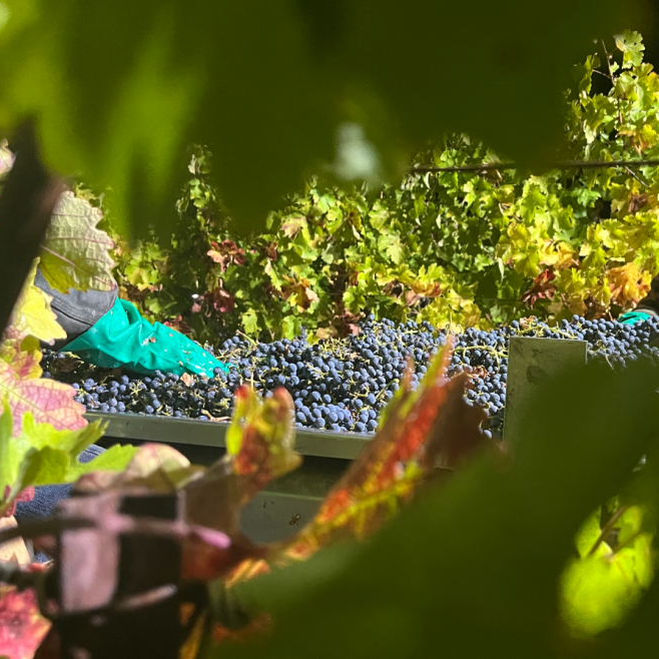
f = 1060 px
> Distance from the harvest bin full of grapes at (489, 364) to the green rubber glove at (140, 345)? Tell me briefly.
Just about 0.69 m.
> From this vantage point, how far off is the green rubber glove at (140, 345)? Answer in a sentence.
Its depth is about 2.09 m.
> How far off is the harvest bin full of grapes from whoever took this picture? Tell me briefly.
2.05 m.
